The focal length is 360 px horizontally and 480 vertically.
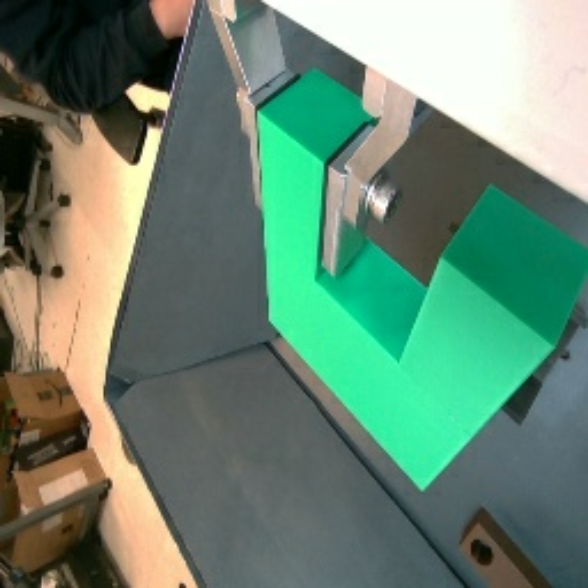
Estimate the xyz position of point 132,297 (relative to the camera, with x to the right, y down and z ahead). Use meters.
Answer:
(-0.208, 0.004, 0.478)

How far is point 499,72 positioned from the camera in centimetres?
6.0

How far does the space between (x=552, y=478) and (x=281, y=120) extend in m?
0.37

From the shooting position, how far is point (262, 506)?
1.383 ft

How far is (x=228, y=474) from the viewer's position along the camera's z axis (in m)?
0.44

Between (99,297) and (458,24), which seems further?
(99,297)

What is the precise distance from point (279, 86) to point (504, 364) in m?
0.10

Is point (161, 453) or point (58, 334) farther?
point (58, 334)

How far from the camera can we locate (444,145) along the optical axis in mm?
377

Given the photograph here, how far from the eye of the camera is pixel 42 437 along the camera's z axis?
89.21 inches

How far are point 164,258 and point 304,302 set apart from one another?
350 millimetres

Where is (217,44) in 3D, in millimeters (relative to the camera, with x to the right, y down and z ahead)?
(-78, -206, 393)

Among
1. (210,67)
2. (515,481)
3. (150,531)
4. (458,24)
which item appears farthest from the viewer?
(150,531)

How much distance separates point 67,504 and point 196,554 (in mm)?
2115

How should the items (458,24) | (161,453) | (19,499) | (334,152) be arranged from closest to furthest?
(458,24)
(334,152)
(161,453)
(19,499)

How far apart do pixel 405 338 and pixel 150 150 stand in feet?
6.42

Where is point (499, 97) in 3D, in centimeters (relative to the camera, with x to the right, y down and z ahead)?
(3.7, -2.6, 6.2)

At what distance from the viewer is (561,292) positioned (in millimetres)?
88

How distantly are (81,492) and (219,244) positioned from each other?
7.246 feet

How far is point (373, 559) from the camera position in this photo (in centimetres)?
38.5

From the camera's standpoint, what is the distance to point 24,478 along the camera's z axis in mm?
2074

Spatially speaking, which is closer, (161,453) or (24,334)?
(161,453)

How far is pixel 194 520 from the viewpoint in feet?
1.39
